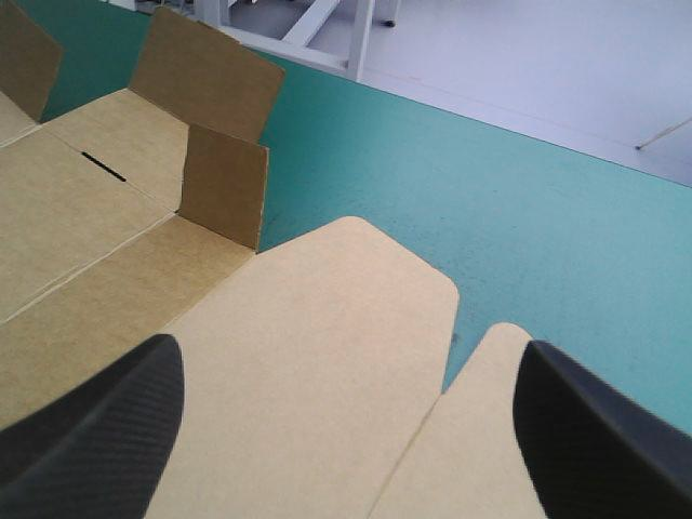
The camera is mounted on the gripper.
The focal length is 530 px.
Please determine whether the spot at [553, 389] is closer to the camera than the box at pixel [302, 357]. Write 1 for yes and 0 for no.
1
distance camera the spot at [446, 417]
I'd say 379 millimetres.
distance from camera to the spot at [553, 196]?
Its depth is about 597 millimetres.
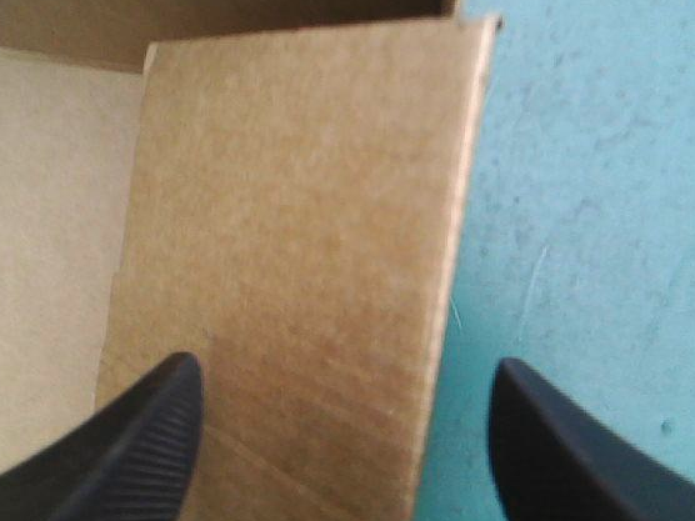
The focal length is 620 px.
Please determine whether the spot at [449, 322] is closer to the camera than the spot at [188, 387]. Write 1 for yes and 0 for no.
0
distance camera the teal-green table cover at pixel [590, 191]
I'd say 208 millimetres.
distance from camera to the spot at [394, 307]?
Its depth is about 101 millimetres.
